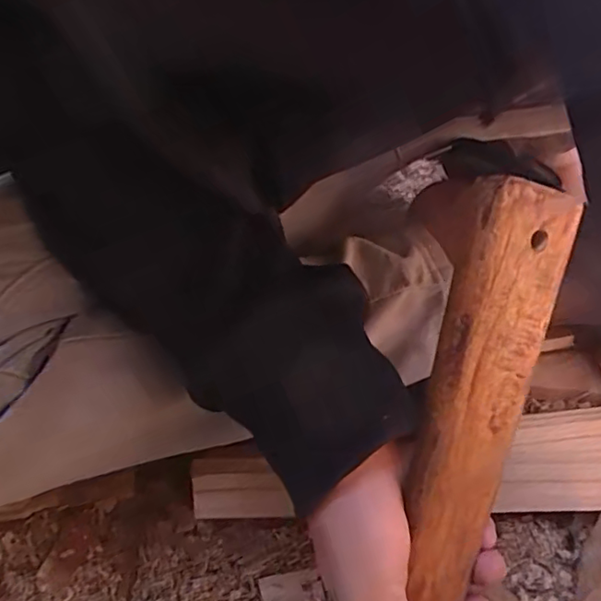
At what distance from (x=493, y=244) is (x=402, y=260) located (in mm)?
175

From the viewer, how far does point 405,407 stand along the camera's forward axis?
0.865ft

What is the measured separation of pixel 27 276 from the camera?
11.87 inches

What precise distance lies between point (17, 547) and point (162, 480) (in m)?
0.097

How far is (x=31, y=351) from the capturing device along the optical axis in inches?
11.09

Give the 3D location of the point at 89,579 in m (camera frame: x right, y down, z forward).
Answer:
(-0.133, 0.178, 0.354)

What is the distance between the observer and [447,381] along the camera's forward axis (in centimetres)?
23.1

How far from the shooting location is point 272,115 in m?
0.317

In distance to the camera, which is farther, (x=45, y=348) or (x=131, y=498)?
(x=131, y=498)

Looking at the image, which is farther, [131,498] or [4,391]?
[131,498]

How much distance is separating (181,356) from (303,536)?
16.0cm

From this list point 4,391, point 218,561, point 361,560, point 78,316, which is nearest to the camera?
point 361,560

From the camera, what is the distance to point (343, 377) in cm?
27.4

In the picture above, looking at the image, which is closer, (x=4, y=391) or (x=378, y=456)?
(x=378, y=456)

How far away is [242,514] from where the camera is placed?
1.174 feet

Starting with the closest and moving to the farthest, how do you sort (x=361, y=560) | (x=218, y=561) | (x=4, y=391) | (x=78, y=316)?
(x=361, y=560) → (x=4, y=391) → (x=78, y=316) → (x=218, y=561)

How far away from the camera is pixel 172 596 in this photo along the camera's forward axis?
33.6 centimetres

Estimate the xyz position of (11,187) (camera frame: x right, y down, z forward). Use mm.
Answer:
(-148, -54, 327)

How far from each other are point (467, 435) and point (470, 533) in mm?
46

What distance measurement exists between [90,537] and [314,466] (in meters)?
0.200

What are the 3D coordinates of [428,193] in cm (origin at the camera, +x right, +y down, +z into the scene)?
(9.9, -7.7, 46.6)

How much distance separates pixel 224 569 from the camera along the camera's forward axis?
1.147 ft

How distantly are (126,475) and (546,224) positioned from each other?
312 millimetres
